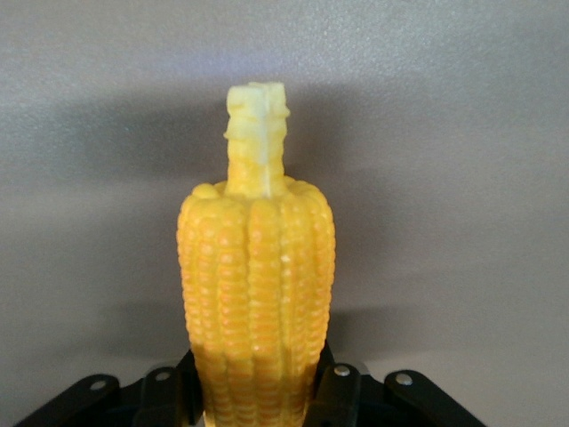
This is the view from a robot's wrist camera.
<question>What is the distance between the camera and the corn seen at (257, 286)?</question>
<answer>About 10 centimeters.</answer>
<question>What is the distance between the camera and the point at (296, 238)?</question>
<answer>About 10 centimeters.</answer>
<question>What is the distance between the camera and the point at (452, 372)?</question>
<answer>About 16 centimeters.</answer>
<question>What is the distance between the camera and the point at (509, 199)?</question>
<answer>About 13 centimeters.</answer>
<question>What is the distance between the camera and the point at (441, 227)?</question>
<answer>About 13 centimeters.</answer>
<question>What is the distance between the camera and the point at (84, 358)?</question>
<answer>About 16 centimeters.</answer>
